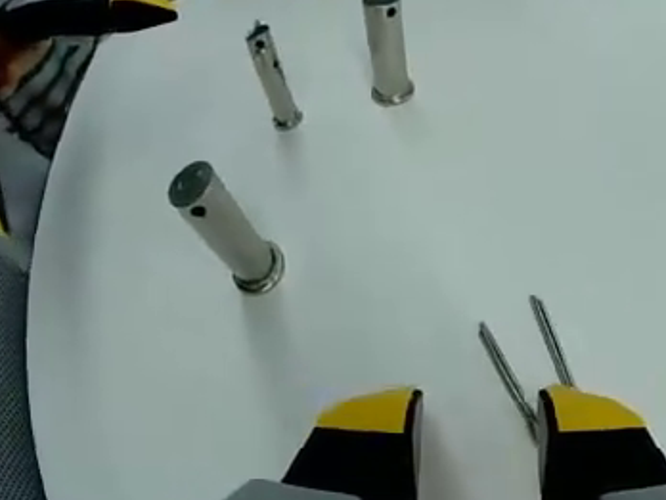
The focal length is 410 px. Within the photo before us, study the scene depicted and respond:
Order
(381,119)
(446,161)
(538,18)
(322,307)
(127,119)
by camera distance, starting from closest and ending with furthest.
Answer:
(322,307)
(446,161)
(381,119)
(538,18)
(127,119)

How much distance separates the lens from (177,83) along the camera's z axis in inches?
11.71

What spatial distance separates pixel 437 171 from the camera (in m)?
0.190

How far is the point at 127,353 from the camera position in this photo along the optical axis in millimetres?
187

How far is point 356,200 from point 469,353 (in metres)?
0.089

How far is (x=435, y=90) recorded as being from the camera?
219 millimetres

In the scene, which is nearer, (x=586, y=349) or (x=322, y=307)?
(x=586, y=349)

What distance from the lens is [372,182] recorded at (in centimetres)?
19.6

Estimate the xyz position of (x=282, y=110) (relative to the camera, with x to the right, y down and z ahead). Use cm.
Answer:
(-3.2, -7.7, 22.0)

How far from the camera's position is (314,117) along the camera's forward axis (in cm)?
23.0

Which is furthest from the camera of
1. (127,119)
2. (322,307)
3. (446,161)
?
(127,119)

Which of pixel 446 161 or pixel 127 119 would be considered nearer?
pixel 446 161

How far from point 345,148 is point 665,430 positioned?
0.202 meters

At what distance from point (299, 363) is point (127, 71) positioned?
343 mm

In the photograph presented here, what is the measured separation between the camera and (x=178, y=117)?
270 millimetres

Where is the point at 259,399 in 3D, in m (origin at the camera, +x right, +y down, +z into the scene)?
(-0.033, 0.061, 0.159)

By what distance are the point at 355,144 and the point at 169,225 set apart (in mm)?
115

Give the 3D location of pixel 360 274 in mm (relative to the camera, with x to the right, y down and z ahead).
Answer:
(12, 11, 174)

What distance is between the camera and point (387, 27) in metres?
0.178

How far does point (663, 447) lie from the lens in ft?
0.336

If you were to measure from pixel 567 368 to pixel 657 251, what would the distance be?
0.238 ft

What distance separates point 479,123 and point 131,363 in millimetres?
222

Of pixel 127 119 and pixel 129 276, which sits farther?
pixel 127 119
